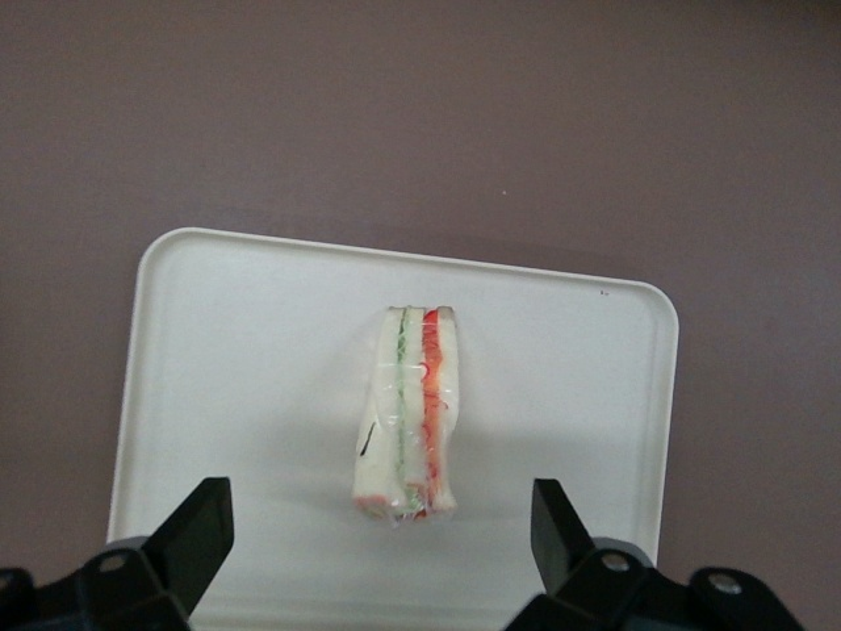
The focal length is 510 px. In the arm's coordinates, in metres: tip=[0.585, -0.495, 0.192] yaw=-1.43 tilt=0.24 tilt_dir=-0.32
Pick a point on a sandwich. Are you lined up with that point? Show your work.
Sandwich: at (410, 412)
Spot straight below the gripper: (378, 424)
Error right in the picture ≈ 0.018 m
Error up in the picture ≈ 0.008 m
Picture right, in the arm's axes = (cos(yaw), sin(yaw)) = (cos(-1.43), sin(-1.43)) = (0.140, -0.990)
Picture up, in the arm's axes = (-sin(yaw), cos(yaw)) = (0.990, 0.140)
Move = error right × picture right + error up × picture up = 0.018 × (0.140, -0.990) + 0.008 × (0.990, 0.140) = (0.010, -0.017) m
Goal = tip + move = (0.585, -0.495) + (0.010, -0.017) = (0.595, -0.512) m
Distance to move = √(0.010² + (-0.017)²) = 0.01972 m
Lined up (within 0.02 m)? 0.01972 < 0.02, so yes
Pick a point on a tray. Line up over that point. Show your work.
Tray: at (238, 342)
Spot straight below the gripper: (378, 424)
Error right in the picture ≈ -0.093 m
Error up in the picture ≈ 0.049 m
Picture right, in the arm's axes = (cos(yaw), sin(yaw)) = (cos(-1.43), sin(-1.43)) = (0.140, -0.990)
Picture up, in the arm's axes = (-sin(yaw), cos(yaw)) = (0.990, 0.140)
Move = error right × picture right + error up × picture up = -0.093 × (0.140, -0.990) + 0.049 × (0.990, 0.140) = (0.035, 0.099) m
Goal = tip + move = (0.585, -0.495) + (0.035, 0.099) = (0.620, -0.396) m
Distance to move = √(0.035² + 0.099²) = 0.105 m
Already lined up (within 0.02 m)? 0.105 ≥ 0.02, so no
